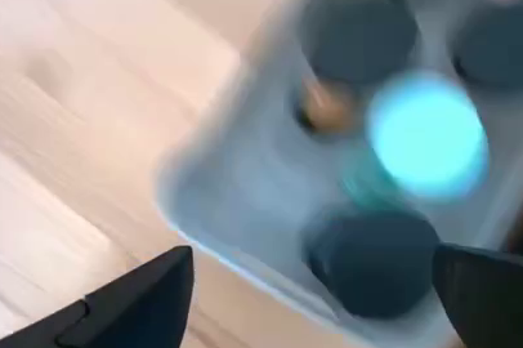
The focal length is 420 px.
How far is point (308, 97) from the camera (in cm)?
25.6
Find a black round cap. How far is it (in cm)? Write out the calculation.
Position in the image: (510, 48)
Opposite edges: (511, 5), (511, 89)
Span in pixels = 89 − 5 = 84 px
True span ≈ 3.5 cm
Depth = focal length × true span ÷ span in pixels = 420 × 3.5 ÷ 84 = 17.5 cm
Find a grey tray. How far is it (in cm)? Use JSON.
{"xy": [250, 183], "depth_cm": 26.0}
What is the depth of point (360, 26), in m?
0.165
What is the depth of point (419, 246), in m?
0.190
